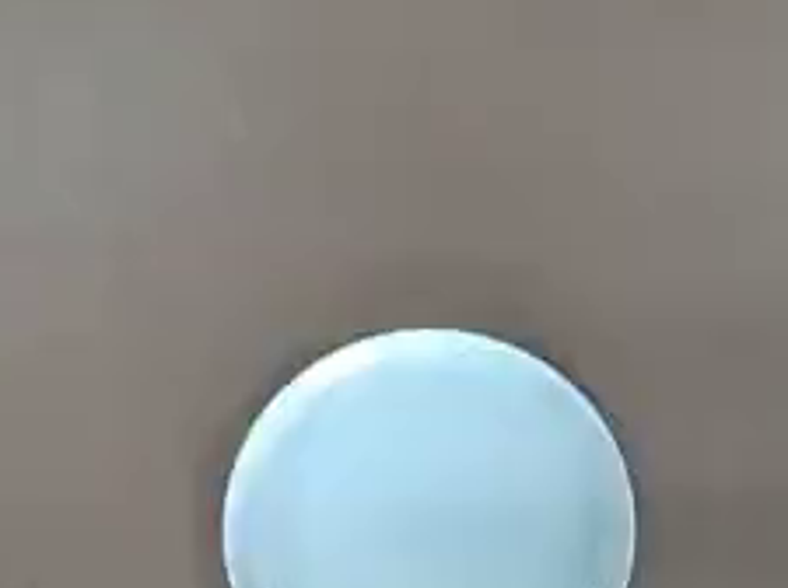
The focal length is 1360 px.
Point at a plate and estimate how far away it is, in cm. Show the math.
Location: (432, 516)
Opposite edges: (225, 530), (632, 530)
Size in the image = 632 - 225 = 407 px
Actual size ≈ 18.3 cm
Distance from the camera = focal length * actual size / size in the image = 1360 * 18.3 / 407 = 61.1 cm
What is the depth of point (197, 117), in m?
0.604
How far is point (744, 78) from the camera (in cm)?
59.6
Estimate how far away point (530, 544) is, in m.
0.619
